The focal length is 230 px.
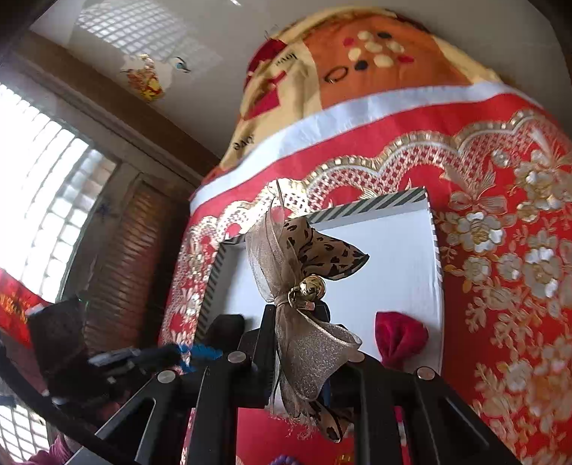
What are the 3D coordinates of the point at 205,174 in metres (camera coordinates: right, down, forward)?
(-0.302, -0.224, 0.820)

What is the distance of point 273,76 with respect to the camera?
0.456 meters

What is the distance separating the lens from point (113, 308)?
0.502m

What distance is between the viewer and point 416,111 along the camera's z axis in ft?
0.759

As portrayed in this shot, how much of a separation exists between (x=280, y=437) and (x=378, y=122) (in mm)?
404

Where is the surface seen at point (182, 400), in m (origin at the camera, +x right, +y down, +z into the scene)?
(-0.036, 0.056, 0.057)

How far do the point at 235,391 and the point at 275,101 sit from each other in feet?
1.465

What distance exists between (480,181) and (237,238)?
0.353 m

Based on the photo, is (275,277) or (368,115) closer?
(275,277)

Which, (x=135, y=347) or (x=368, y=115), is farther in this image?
(x=135, y=347)

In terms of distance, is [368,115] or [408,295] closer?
[408,295]

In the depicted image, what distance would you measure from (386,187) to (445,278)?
0.130 metres

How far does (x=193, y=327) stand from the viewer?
0.395m

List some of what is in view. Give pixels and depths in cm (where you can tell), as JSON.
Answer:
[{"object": "brown louvered door", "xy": [127, 258], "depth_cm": 57.2}, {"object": "red velvet bow", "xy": [400, 338], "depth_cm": 16.1}, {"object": "bright gridded window", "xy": [33, 183]}]

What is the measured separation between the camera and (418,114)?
23.0 cm

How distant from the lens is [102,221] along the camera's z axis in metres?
0.519

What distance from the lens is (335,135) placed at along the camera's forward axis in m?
0.303

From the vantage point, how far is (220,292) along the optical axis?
0.367m
